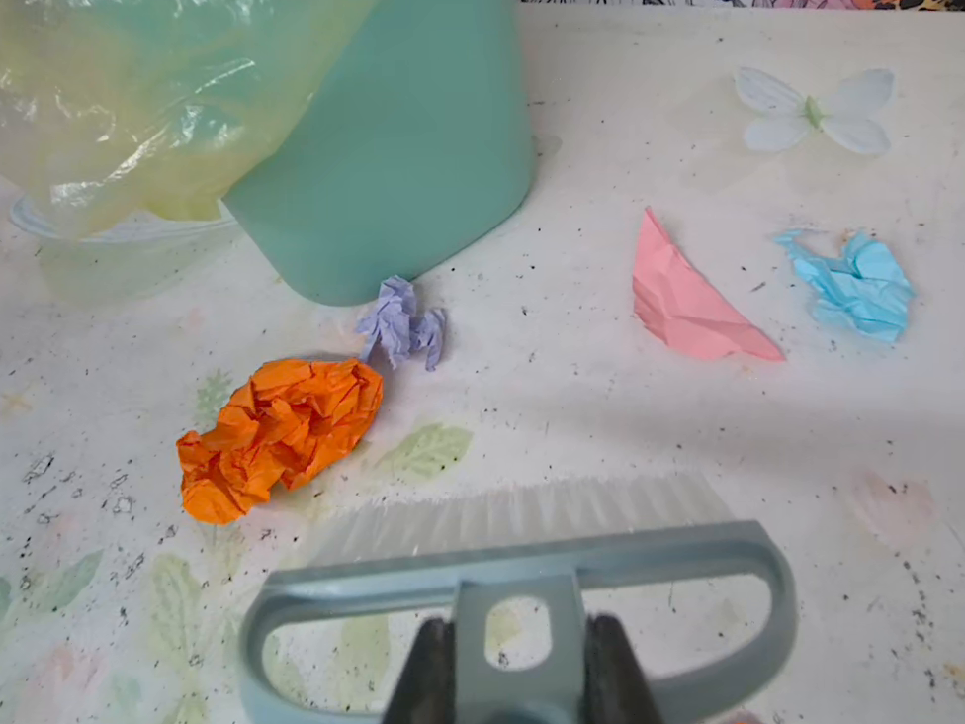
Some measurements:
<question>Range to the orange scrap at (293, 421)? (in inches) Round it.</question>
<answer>14 inches</answer>
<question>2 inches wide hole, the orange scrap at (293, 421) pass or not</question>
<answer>no</answer>
